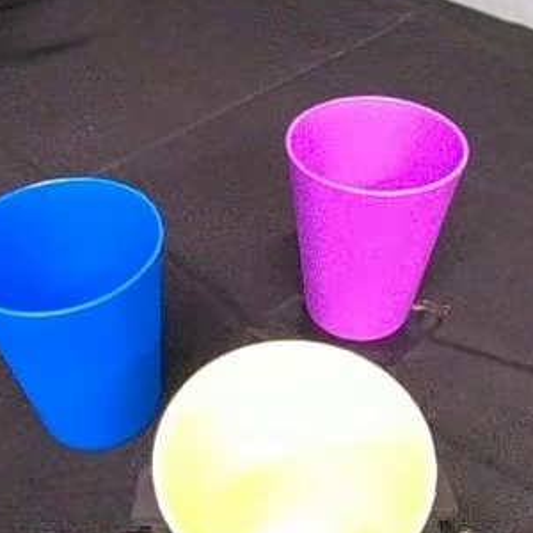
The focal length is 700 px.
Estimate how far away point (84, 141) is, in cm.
40.3
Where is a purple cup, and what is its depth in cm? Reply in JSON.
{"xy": [373, 208], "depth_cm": 22.8}
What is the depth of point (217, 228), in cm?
34.3
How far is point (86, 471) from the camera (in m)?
0.25
